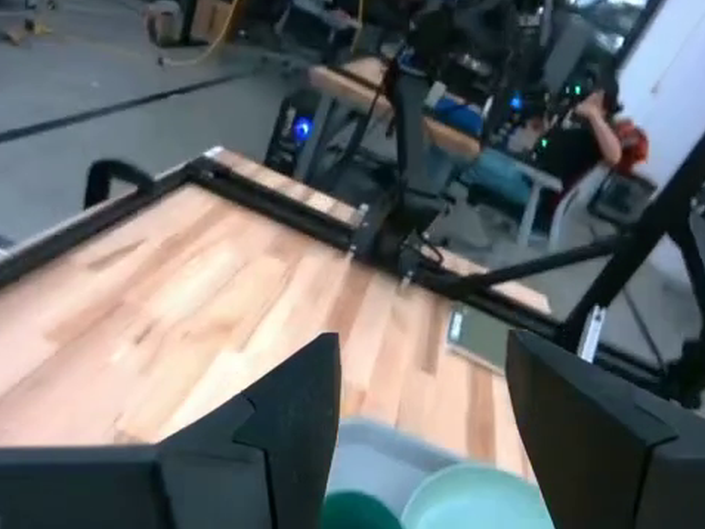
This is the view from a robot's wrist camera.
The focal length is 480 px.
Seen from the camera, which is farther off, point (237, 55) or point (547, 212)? point (237, 55)
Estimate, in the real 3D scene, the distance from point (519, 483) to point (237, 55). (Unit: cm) ~530.9 centimeters
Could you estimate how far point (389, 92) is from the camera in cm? About 84.7 centimeters.
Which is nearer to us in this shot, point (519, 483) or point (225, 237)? Point (519, 483) is the nearer one.
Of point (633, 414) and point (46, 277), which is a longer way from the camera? My answer is point (46, 277).
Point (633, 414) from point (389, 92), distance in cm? My estimate is 84.8 centimeters.
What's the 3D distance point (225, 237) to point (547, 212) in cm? I'd say 220.7 centimeters.
